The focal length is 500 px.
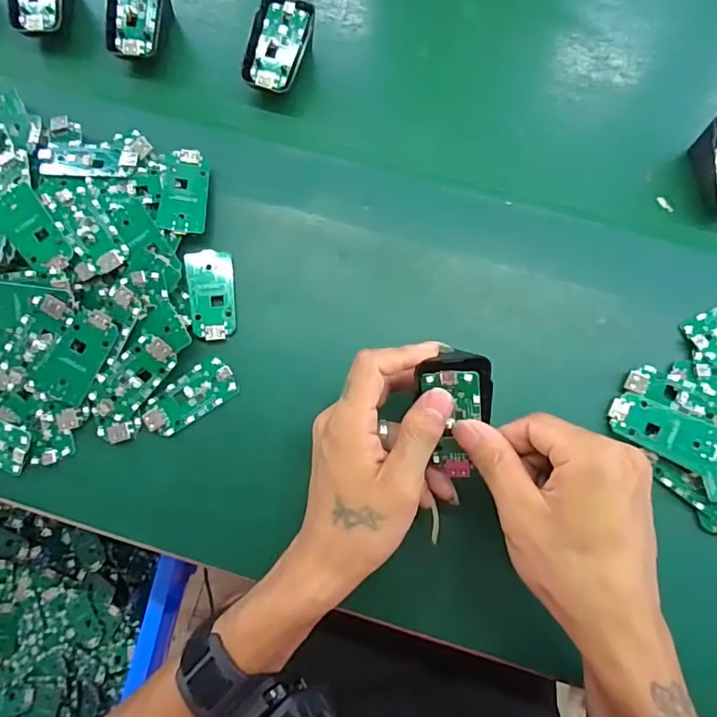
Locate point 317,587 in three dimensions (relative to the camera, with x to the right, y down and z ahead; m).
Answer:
(-0.022, 0.120, 0.272)

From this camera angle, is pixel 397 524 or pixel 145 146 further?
pixel 145 146

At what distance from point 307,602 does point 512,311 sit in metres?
0.23

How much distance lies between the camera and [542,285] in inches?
14.02

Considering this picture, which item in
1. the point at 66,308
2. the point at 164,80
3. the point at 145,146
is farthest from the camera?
the point at 164,80

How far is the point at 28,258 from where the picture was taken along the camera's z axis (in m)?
0.33

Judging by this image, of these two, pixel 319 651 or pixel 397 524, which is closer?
pixel 397 524

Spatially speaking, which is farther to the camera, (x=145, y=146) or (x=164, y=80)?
(x=164, y=80)

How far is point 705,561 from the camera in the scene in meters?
0.33

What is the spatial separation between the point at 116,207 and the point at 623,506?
35.2cm

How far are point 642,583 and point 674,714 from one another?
57 mm

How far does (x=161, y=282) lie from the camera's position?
1.107 feet

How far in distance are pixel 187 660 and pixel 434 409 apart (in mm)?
193

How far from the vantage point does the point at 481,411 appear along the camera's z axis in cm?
28.9

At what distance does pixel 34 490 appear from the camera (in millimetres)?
337

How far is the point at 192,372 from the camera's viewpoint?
345 mm

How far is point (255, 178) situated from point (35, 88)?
206 millimetres

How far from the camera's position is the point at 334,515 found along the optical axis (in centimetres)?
26.9

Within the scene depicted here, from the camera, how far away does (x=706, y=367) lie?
0.34 metres

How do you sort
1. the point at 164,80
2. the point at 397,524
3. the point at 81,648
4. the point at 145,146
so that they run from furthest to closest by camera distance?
1. the point at 81,648
2. the point at 164,80
3. the point at 145,146
4. the point at 397,524

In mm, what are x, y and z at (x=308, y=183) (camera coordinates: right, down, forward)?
(-37, -130, 367)

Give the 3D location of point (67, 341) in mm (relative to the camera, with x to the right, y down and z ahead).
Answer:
(-190, -12, 326)

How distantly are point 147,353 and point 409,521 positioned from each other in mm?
198
